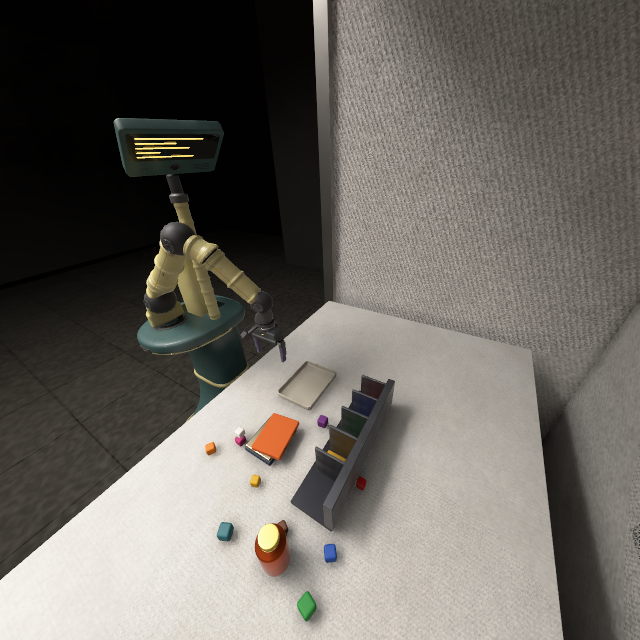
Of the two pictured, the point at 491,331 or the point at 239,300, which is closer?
the point at 491,331

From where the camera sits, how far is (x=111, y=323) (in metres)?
3.076

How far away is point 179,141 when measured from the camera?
2.300 ft

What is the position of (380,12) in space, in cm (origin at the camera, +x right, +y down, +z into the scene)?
(23.2, -118.2, 99.0)

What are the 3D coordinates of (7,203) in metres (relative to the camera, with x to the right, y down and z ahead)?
(-5.078, -1.893, 4.187)

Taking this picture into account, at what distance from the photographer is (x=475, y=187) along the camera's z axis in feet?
3.583

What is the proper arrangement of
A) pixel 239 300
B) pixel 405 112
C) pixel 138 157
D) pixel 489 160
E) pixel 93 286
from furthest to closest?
pixel 93 286, pixel 239 300, pixel 405 112, pixel 489 160, pixel 138 157

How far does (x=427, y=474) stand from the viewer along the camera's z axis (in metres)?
0.766

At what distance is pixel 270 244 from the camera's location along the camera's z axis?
222.70 inches

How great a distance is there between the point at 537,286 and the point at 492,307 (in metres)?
0.195

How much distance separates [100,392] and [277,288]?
224.2 cm

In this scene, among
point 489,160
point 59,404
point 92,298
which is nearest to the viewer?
point 489,160

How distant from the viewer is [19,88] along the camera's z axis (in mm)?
4013

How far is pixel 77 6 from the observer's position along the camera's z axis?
4306 millimetres

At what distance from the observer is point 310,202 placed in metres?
3.765

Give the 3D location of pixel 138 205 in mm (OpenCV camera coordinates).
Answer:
(-4045, -2552, 5744)

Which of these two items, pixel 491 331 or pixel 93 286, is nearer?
pixel 491 331

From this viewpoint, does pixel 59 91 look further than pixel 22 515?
Yes

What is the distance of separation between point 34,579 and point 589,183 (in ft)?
6.542

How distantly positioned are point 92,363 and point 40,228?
404.2 centimetres

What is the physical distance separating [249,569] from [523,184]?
5.019 ft

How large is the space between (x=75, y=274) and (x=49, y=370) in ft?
10.270

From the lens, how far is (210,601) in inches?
22.20
